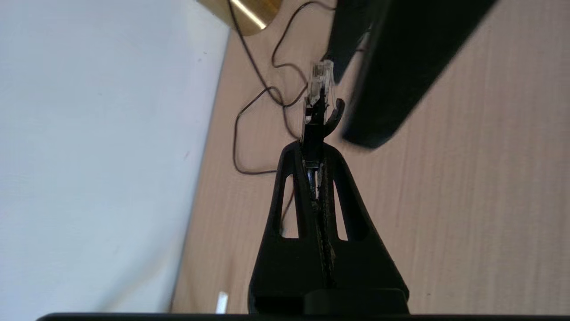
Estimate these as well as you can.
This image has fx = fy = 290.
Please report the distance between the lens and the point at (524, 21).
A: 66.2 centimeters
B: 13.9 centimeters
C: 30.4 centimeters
C

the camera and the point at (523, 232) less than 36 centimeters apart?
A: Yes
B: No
A

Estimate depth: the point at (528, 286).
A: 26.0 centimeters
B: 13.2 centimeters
A

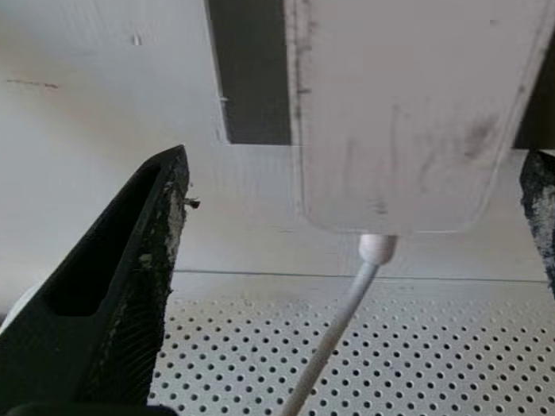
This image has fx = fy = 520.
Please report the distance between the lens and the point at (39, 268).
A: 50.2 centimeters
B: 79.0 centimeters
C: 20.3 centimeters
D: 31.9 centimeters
C

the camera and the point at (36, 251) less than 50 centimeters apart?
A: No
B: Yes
B

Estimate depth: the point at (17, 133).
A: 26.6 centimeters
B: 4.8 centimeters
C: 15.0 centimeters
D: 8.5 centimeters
C

